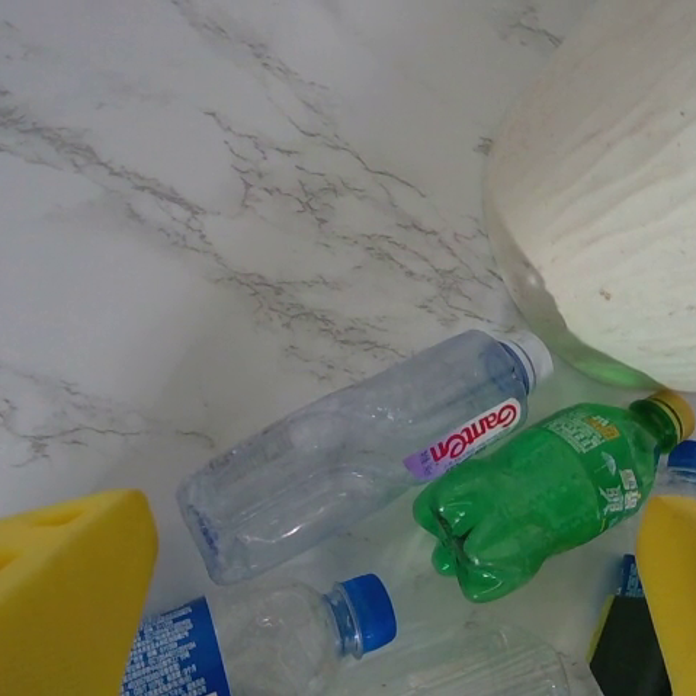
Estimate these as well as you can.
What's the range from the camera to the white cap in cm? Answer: 28.3 cm
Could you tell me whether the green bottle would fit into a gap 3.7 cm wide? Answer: nope
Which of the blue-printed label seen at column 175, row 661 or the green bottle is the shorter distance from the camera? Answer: the blue-printed label
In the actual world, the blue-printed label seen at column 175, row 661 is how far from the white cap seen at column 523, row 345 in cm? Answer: 20.0 cm
